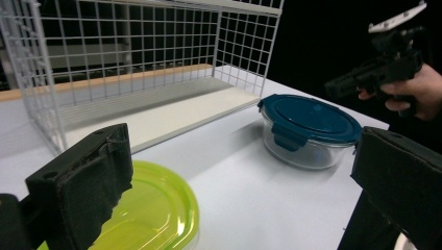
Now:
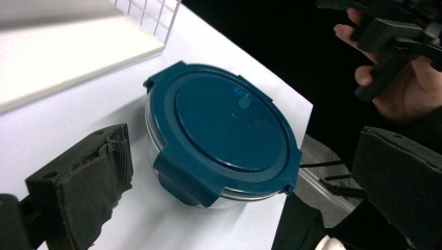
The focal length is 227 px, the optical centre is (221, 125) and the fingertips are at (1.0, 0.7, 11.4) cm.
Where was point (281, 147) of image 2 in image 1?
[348, 125]
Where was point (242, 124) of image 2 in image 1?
[318, 115]
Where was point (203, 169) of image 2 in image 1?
[299, 129]
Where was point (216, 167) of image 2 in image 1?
[307, 129]
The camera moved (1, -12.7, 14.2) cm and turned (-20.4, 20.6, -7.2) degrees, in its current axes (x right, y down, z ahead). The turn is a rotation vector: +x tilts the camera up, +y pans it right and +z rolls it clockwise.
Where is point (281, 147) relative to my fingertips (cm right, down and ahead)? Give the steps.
Match in image 1: (348, 125)
Lens distortion: small
With the camera's turn undone = (348, 125) rotated by (20.4, -20.6, 7.2) degrees = (263, 56)
Shift in y = 56 - 147 = -91 px
Pixels from centre = 56 - 125 = -69 px
Depth = (focal length · move down - pixels from centre · move ahead) / shift = (227 · (-12.7) - (-69) · 14.2) / (-91) = (-2882.9 - (-979.8)) / (-91) = -1903.1 / (-91) = 20.9 cm
Right of the camera = (x - centre x) · depth / focal length = (281 - 221) · 20.9 / 227 = 5.5 cm
Down from the camera = (y - centre y) · depth / focal length = (147 - 125) · 20.9 / 227 = 2.0 cm
From the fingertips = (right, down, depth) - fingertips = (5.5, 2.0, 20.9) - (1.0, 0.7, 11.4) = (4.5, 1.3, 9.5) cm
Would the fingertips close on that exact spot? no
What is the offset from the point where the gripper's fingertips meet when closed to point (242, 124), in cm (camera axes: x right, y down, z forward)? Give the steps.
Match in image 1: (318, 115)
Lens distortion: small
With the camera's turn undone = (318, 115) rotated by (20.4, -20.6, 7.2) degrees = (240, 40)
Shift in y = 40 - 124 = -84 px
Pixels from centre = 40 - 125 = -85 px
Depth = (focal length · move down - pixels from centre · move ahead) / shift = (227 · (-12.7) - (-85) · 14.2) / (-84) = (-2882.9 - (-1207)) / (-84) = -1675.9 / (-84) = 20.0 cm
Right of the camera = (x - centre x) · depth / focal length = (242 - 221) · 20.0 / 227 = 1.9 cm
Down from the camera = (y - centre y) · depth / focal length = (124 - 125) · 20.0 / 227 = -0.1 cm
From the fingertips = (right, down, depth) - fingertips = (1.9, -0.1, 20.0) - (1.0, 0.7, 11.4) = (0.9, -0.8, 8.6) cm
Would the fingertips close on that exact spot? no
